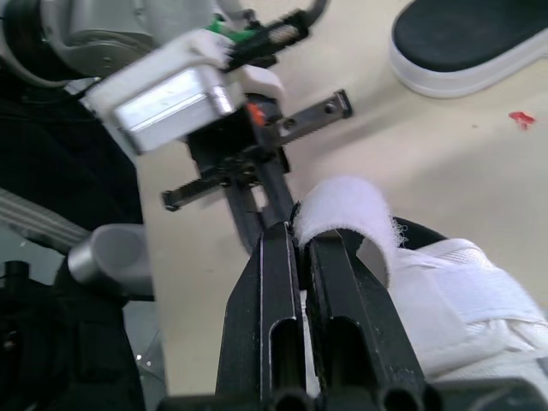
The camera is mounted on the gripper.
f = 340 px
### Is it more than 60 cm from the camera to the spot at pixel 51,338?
Nope.

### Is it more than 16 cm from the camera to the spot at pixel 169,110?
Nope.

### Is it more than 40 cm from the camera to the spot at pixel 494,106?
Nope.

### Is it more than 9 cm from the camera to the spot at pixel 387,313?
Nope.

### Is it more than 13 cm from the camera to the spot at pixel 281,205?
Yep.

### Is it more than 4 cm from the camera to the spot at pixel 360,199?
Yep.

